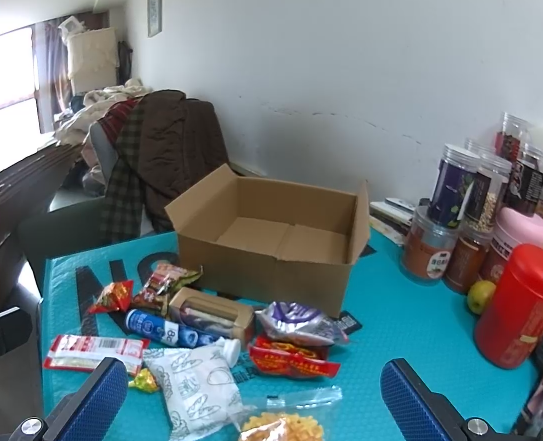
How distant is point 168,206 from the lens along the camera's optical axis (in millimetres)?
407

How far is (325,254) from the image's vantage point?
0.520 metres

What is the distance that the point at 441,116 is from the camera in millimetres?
558

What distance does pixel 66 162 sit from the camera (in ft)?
3.515

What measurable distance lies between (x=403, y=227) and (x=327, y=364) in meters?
0.431

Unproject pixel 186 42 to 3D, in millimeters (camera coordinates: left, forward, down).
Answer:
(442, 1447, -995)

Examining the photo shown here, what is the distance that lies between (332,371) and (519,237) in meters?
0.353

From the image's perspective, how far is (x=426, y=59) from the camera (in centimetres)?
54.1

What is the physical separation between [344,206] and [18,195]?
0.923 metres

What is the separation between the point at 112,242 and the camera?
87.7 cm

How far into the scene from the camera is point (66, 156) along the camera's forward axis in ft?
3.313

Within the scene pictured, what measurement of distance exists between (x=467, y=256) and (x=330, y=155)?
1.705 feet

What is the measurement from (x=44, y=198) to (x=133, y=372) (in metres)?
1.134

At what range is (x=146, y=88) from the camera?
2.193 m

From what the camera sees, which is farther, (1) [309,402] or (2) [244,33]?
(2) [244,33]

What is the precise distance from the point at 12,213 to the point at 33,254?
0.254 meters

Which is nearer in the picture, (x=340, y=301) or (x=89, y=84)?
(x=340, y=301)

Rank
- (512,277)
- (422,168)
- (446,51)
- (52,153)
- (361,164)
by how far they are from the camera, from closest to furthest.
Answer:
(512,277), (446,51), (422,168), (361,164), (52,153)

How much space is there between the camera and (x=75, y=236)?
1018 millimetres

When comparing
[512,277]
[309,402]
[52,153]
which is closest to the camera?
[309,402]

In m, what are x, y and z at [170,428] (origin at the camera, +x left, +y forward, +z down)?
(0.098, 0.237, 0.199)

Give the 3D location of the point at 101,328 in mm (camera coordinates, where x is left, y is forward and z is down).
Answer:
(227, 346, 137)

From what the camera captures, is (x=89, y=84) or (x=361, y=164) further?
(x=89, y=84)
